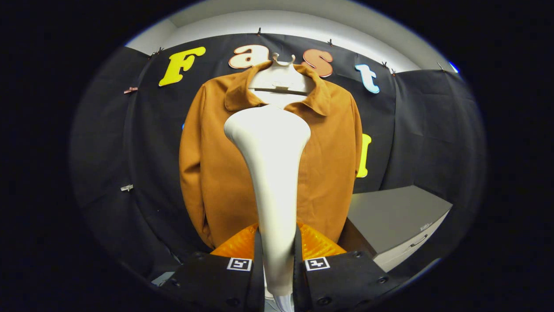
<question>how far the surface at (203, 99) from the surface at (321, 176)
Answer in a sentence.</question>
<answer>The segment joining the surface at (203, 99) and the surface at (321, 176) has a length of 0.324 m.</answer>
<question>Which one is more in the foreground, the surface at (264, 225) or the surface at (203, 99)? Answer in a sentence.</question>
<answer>Of the surface at (203, 99) and the surface at (264, 225), the one nearer the lens is the surface at (264, 225).</answer>
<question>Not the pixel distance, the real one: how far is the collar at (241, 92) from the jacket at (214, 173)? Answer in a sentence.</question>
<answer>As the crow flies, the collar at (241, 92) to the jacket at (214, 173) is 0.188 m.</answer>
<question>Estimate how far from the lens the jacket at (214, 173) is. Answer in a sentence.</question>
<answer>The distance from the camera to the jacket at (214, 173) comes out to 0.266 m.</answer>
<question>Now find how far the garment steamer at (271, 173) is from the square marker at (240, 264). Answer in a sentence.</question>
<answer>The 3D distance between the square marker at (240, 264) and the garment steamer at (271, 173) comes to 0.078 m.</answer>
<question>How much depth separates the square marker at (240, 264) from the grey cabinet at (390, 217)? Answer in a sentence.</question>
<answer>The range offset of the grey cabinet at (390, 217) beyond the square marker at (240, 264) is 0.211 m.</answer>
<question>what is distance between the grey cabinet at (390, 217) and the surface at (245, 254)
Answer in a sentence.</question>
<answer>The distance separating the grey cabinet at (390, 217) and the surface at (245, 254) is roughly 0.408 m.</answer>
